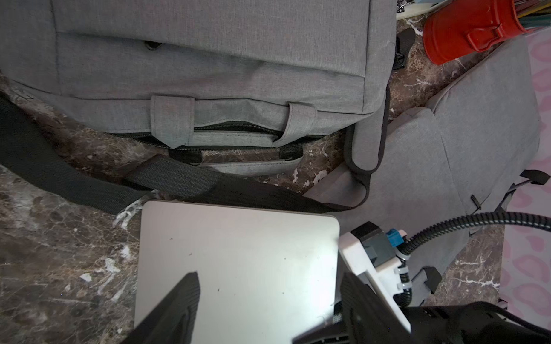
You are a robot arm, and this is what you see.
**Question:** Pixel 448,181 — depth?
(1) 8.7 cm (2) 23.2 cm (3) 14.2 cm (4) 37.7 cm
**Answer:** 4

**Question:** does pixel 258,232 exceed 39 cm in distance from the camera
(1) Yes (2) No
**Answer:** 2

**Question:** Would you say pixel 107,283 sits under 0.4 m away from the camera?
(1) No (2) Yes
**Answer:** 2

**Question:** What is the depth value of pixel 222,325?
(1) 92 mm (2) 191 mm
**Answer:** 2

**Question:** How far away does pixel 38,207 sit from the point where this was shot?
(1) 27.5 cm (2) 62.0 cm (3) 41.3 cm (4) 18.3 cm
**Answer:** 4

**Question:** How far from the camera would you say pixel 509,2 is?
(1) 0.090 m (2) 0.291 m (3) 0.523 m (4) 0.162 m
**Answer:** 2

